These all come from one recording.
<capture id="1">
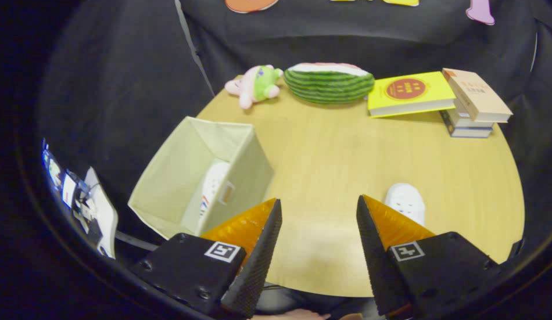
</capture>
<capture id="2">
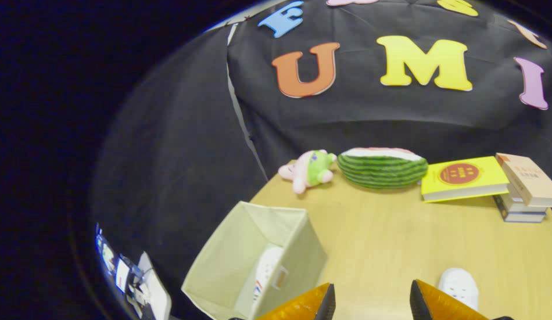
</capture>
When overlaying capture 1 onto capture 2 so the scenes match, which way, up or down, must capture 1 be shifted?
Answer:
Down.
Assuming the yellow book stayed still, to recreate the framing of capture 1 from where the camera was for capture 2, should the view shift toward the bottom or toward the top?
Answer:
Toward the bottom.
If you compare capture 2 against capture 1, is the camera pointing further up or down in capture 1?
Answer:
Down.
